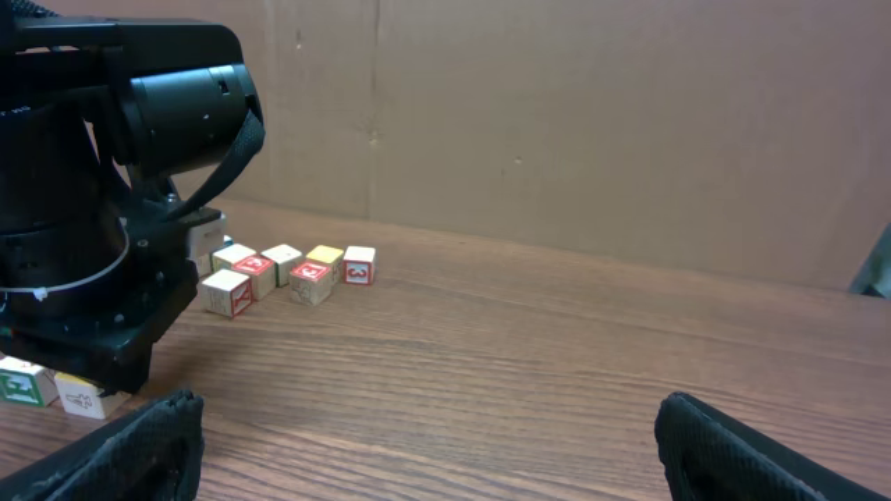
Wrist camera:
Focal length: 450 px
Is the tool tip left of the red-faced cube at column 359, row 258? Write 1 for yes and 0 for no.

0

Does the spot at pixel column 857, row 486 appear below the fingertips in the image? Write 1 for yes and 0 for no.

1.

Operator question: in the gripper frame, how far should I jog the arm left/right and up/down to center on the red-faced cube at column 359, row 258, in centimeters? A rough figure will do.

The gripper should go 9 centimeters to the left and 13 centimeters down.

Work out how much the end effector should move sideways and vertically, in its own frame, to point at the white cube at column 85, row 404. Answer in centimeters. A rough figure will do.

To line the gripper up with the white cube at column 85, row 404 in its own frame, it should move 23 centimeters to the left and 14 centimeters down.

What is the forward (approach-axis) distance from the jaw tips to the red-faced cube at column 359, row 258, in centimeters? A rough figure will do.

Estimated 35 centimeters.

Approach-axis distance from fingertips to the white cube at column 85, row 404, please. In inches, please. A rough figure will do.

6 inches.

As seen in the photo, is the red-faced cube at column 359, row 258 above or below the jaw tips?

The red-faced cube at column 359, row 258 appears above the jaw tips in the photo.

